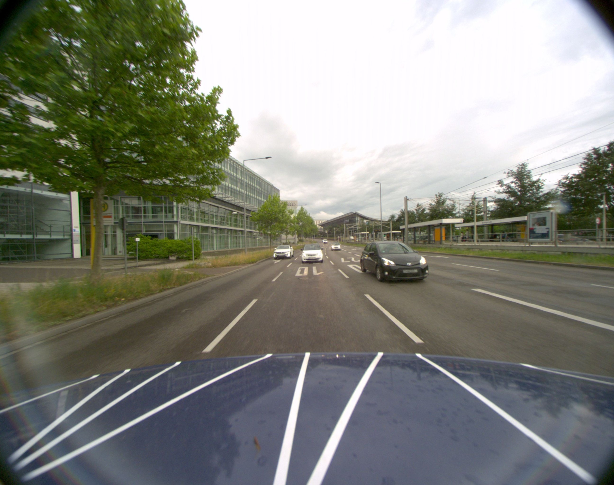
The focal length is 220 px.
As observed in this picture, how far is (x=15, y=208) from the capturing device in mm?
22111

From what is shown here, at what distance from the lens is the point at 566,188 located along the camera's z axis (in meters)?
29.4

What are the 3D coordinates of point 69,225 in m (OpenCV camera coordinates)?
(-26.59, -2.21, 23.99)

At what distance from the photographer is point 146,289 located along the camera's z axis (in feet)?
23.9

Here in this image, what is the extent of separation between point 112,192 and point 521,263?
773 inches

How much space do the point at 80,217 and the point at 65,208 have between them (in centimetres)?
166

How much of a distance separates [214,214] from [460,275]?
36.5 m

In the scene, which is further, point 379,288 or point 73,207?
point 73,207

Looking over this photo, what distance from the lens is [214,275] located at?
41.6 ft

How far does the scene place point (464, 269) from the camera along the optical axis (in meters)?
10.7

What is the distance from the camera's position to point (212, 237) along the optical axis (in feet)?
122

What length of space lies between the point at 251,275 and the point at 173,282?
13.8 feet

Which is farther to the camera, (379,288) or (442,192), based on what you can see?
(442,192)

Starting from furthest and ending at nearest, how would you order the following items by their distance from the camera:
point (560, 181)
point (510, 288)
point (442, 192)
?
point (442, 192) → point (560, 181) → point (510, 288)

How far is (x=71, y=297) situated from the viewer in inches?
220

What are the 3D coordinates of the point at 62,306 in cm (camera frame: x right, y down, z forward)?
(-590, 148, 518)

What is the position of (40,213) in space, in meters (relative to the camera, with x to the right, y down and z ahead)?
(-29.69, -3.48, 23.95)

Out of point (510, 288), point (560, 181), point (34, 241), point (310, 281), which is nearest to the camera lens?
point (510, 288)

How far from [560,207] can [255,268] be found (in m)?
44.0

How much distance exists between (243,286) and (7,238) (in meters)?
26.8

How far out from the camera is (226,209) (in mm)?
39453

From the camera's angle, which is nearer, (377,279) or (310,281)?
(377,279)

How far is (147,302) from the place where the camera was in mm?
6493
